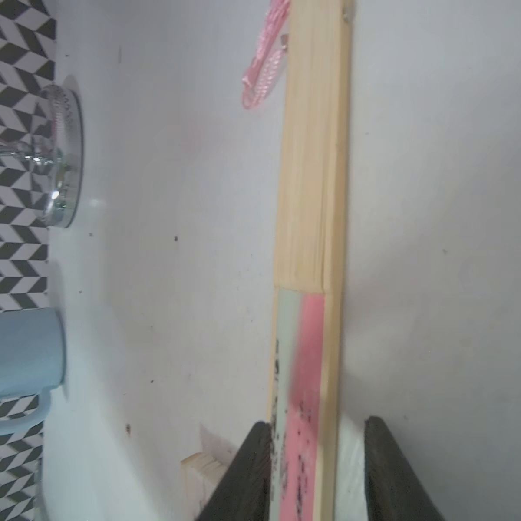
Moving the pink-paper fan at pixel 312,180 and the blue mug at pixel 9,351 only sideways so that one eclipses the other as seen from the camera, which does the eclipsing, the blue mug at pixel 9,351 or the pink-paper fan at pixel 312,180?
The pink-paper fan

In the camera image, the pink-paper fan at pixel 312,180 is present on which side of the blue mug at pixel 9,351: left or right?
Right

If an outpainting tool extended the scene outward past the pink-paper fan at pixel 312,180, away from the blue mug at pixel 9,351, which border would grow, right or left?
Right

